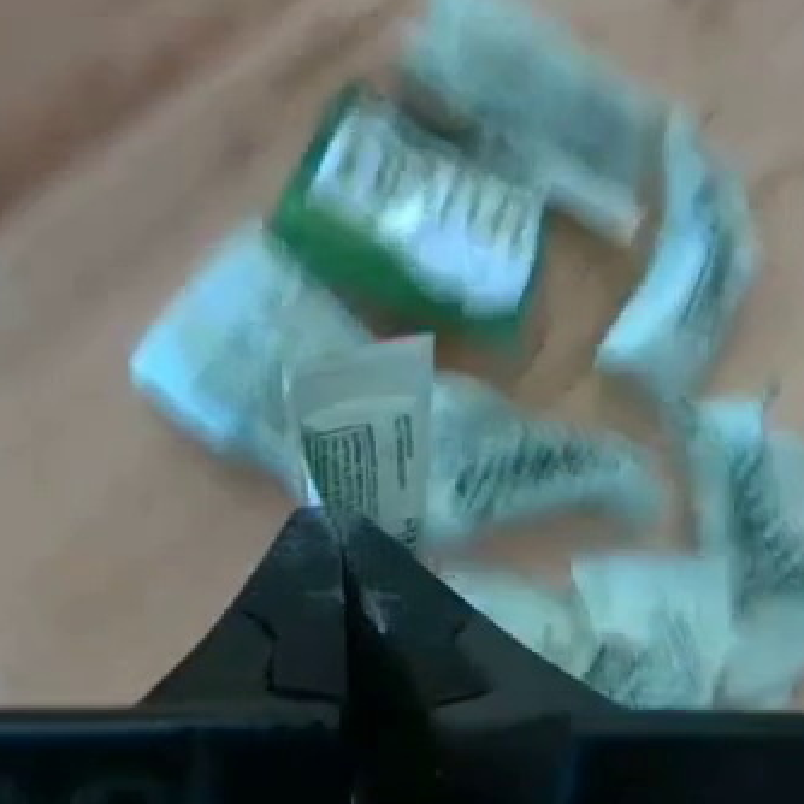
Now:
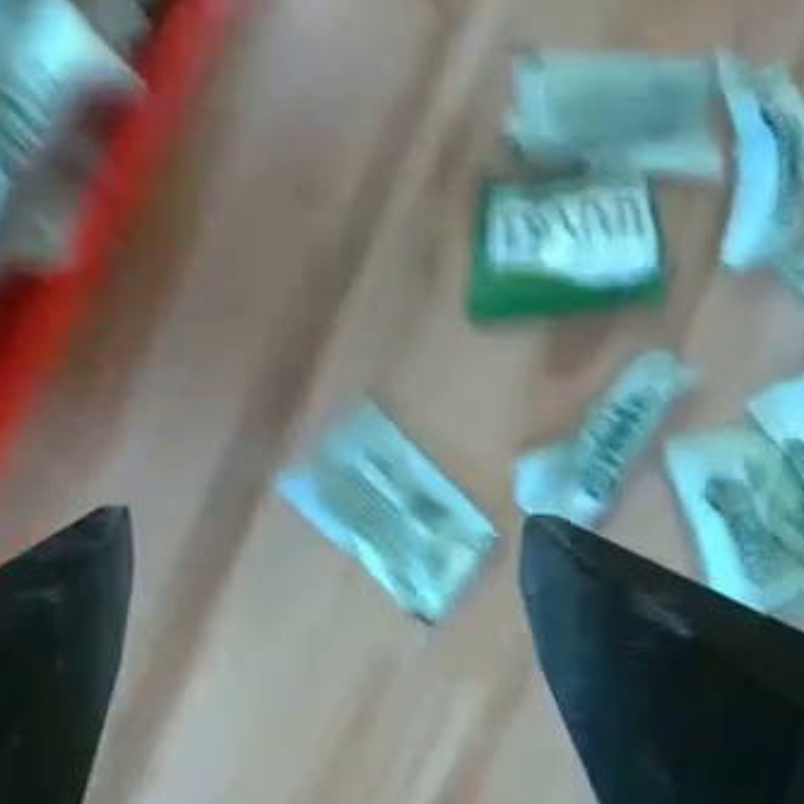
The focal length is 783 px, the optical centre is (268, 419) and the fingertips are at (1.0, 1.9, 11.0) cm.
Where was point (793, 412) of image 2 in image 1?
[627, 597]
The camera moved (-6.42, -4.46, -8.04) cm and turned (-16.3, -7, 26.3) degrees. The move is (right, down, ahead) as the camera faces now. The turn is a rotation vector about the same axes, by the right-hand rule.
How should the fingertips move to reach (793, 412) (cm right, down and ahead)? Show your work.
Match in image 1: (627, 597)
Lens distortion: small
Corrected for the turn = (627, 597) rotated by (16.3, 7, -26.3) degrees = (744, 170)
Disparity in y = 170 - 412 = -242 px
Pixels from centre = 170 - 419 = -249 px
Depth = (focal length × move down - pixels from centre × move ahead) / disparity = (783 × (-4.46) - (-249) × (-8.04)) / (-242) = (-3492.18 - 2001.96) / (-242) = -5494.14 / (-242) = 22.7 cm
Right of the camera ≈ 15.4 cm
Down from the camera ≈ -0.2 cm
From the fingertips = (right, down, depth) - fingertips = (15.4, -0.2, 22.7) - (1.0, 1.9, 11.0) = (14.4, -2.1, 11.7) cm
Is that point where the fingertips would close? no
